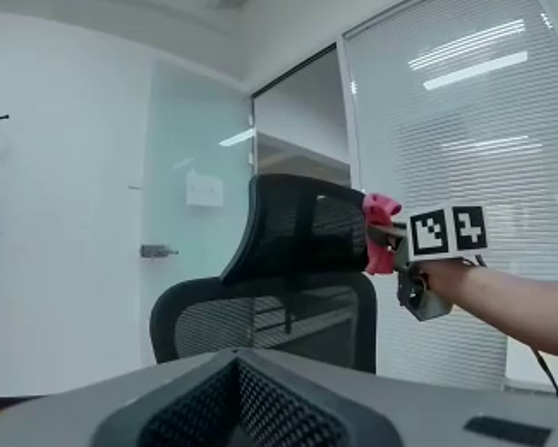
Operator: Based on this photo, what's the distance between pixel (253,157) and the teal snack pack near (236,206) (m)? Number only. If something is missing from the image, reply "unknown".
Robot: unknown
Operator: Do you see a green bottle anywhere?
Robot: No
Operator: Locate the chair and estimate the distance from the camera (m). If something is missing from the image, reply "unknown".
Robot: (282,289), 0.47 meters
